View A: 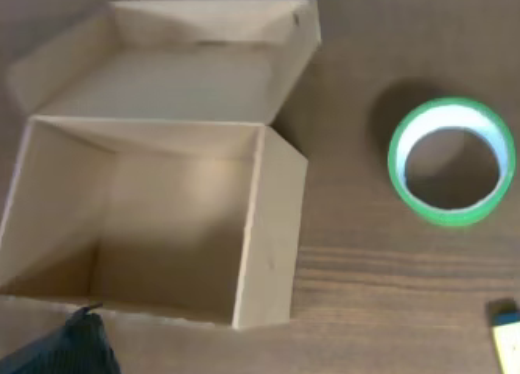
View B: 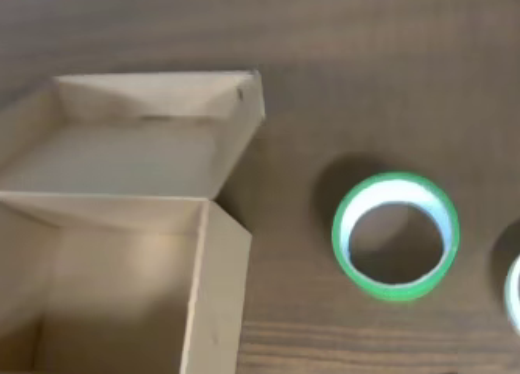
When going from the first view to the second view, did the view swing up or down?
up
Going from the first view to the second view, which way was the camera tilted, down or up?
up
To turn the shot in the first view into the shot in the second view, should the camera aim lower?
no
